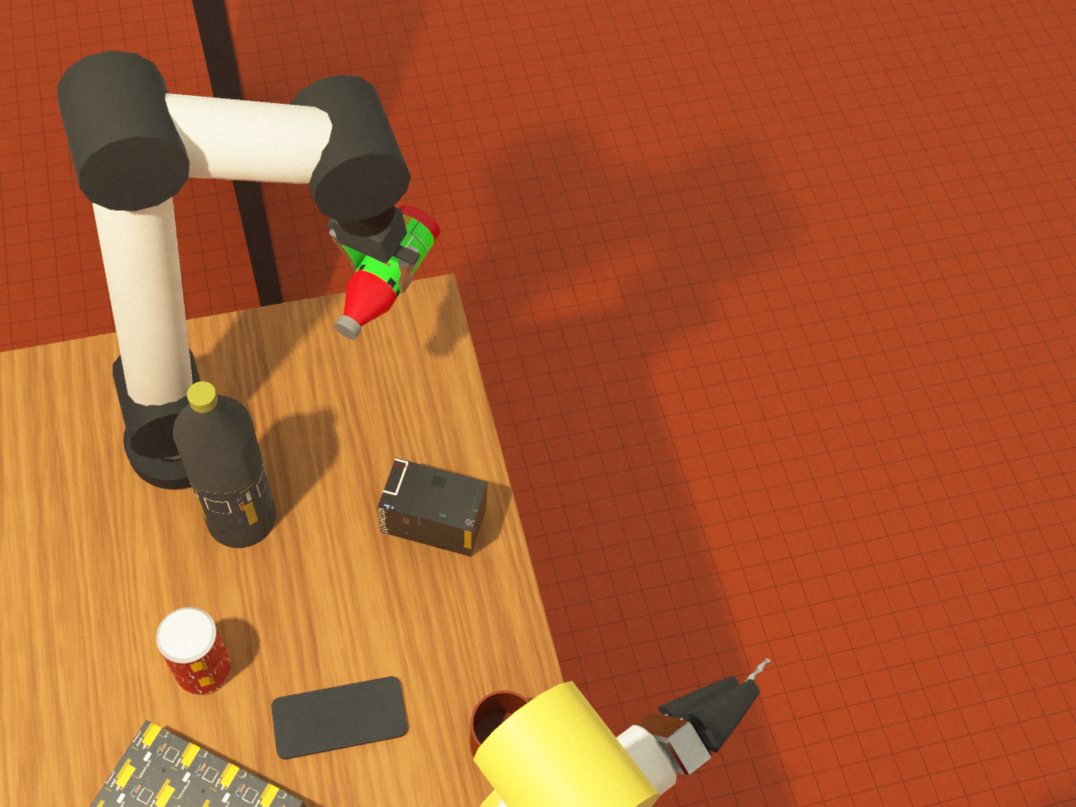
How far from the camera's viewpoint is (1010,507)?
2767 millimetres

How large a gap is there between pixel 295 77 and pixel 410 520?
1902 millimetres

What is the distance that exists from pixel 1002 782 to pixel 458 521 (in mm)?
1390

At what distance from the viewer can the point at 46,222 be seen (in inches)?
117.99

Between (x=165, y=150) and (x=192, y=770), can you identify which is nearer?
(x=165, y=150)

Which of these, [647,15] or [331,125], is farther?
[647,15]

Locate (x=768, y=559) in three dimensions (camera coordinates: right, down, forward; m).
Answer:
(0.462, 0.311, 2.680)

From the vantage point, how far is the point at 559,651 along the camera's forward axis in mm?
2560

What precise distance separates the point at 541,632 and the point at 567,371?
4.171 feet

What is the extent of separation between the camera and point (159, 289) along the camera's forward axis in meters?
1.409

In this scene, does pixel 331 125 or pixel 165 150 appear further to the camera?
pixel 331 125

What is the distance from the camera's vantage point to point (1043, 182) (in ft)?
10.532

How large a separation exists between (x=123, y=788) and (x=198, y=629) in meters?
0.189

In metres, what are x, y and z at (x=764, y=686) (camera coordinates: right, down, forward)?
(0.431, 0.538, 2.547)

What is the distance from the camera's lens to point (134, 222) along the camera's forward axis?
130.8 centimetres

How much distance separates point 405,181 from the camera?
4.476 feet

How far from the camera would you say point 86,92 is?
47.95 inches
